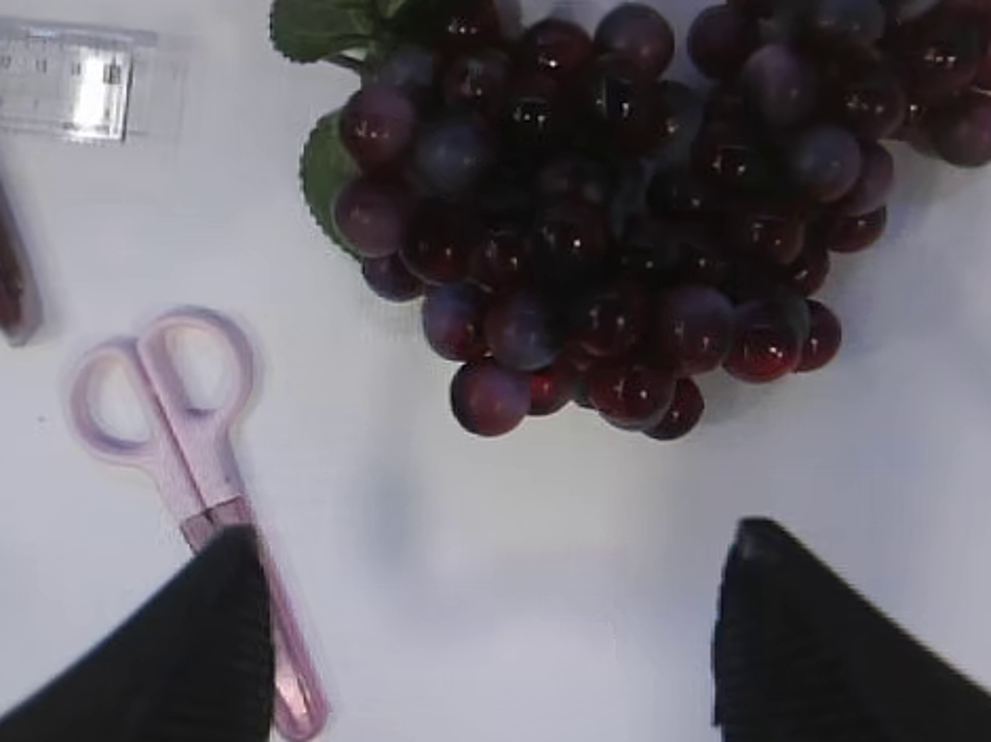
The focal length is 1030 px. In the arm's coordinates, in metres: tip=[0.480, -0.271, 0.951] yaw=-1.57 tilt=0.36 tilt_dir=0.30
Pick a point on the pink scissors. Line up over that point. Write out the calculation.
Pink scissors: at (180, 439)
Going straight down, the gripper lands at: (531, 407)
Error right in the image ~ -0.099 m
Error up in the image ~ -0.017 m
Image right, in the arm's axes = (cos(yaw), sin(yaw)) = (cos(-1.57), sin(-1.57)) = (0.001, -1.000)
Image up, in the arm's axes = (-sin(yaw), cos(yaw)) = (1.000, 0.001)
Move = error right * image right + error up * image up = -0.099 * (0.001, -1.000) + (-0.017) * (1.000, 0.001) = (-0.017, 0.099) m
New position = tip + move = (0.480, -0.271) + (-0.017, 0.099) = (0.463, -0.172) m
Distance to move = sqrt((-0.017)**2 + 0.099**2) = 0.100 m
Already lined up (within 0.02 m)? 0.100 >= 0.02, so no
